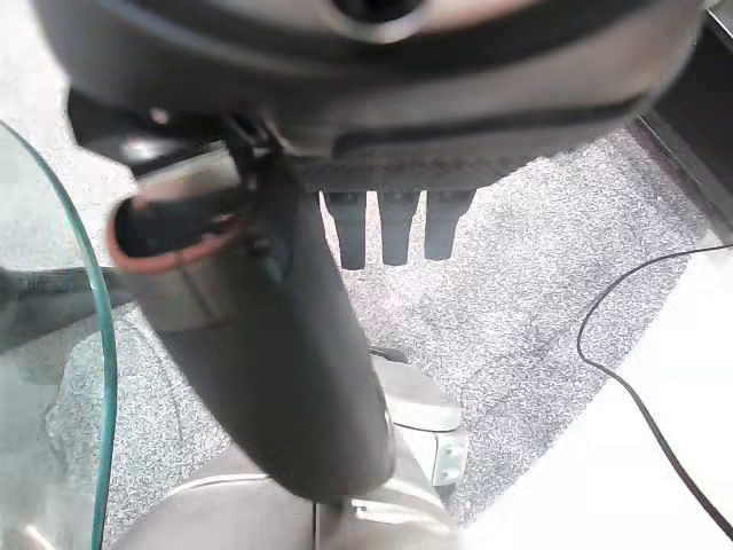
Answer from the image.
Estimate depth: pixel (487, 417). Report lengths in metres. 0.605 metres
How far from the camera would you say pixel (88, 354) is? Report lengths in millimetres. 592 millimetres
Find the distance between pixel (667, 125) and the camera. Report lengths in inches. 22.6 inches
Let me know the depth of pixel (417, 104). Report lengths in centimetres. 4.9 centimetres
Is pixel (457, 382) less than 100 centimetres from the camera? yep
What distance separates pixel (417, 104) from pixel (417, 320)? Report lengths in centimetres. 57.6 centimetres
